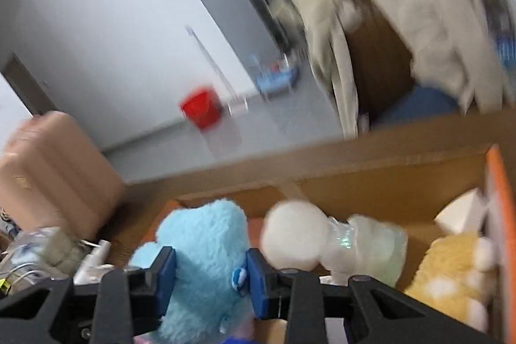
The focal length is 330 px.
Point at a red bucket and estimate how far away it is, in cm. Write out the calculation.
Location: (200, 107)
Edges: (192, 93), (215, 123)
Size in pixels = sqrt((215 - 192)**2 + (123 - 93)**2) = 38 px
Real size ~ 35.1 cm
Depth = focal length * real size / size in pixels = 330 * 35.1 / 38 = 304.8 cm
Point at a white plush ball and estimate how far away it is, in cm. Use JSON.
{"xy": [297, 230], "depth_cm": 26.9}
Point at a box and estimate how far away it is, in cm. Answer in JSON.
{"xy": [405, 191], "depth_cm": 23.4}
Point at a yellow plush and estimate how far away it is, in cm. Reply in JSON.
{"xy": [455, 278], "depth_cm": 13.9}
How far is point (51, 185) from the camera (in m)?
0.523
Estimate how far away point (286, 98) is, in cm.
250.1
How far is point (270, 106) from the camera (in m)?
2.562
